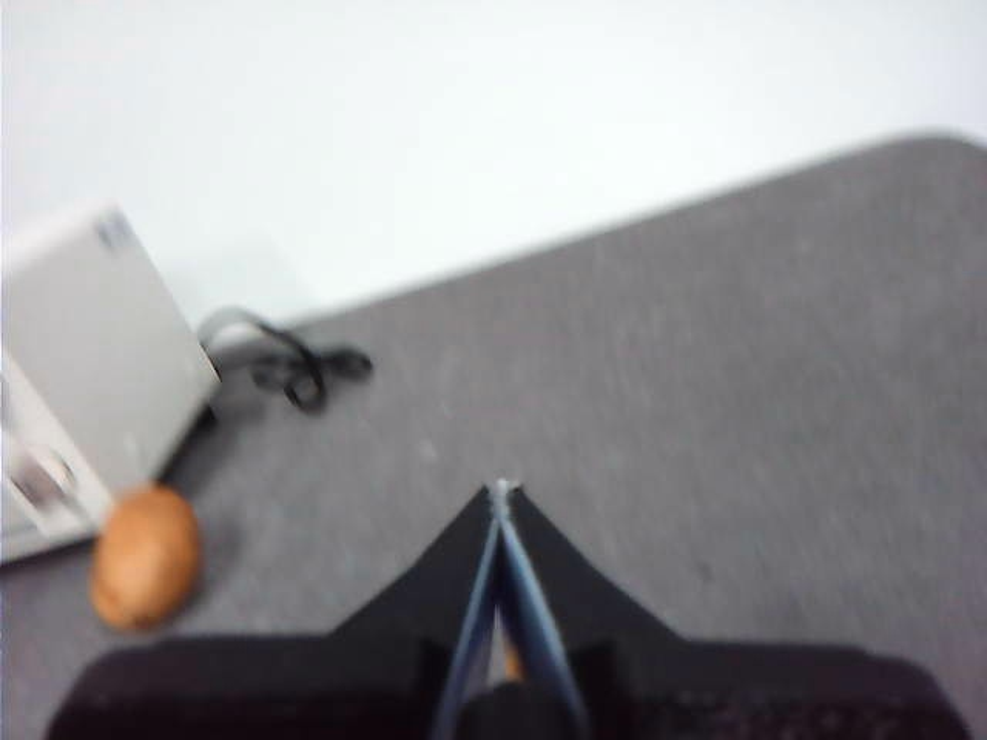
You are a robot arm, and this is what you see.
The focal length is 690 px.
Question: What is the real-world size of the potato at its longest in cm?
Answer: 8.7

